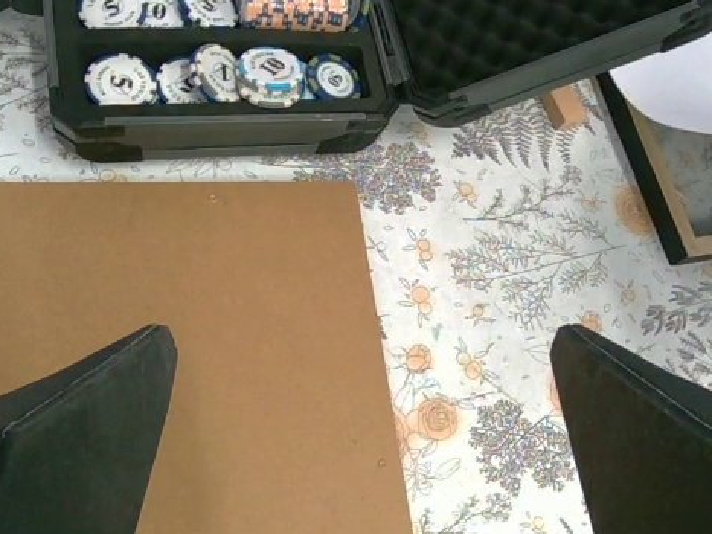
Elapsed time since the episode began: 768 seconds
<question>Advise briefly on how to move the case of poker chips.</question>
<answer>Keep it level so chips don't spill</answer>
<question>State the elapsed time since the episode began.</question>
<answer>768 seconds</answer>
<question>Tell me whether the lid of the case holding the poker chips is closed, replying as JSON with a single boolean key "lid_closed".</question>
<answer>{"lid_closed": false}</answer>
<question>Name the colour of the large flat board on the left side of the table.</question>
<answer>Brown</answer>
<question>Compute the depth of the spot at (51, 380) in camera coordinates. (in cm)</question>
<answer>The depth is 10.7 centimeters.</answer>
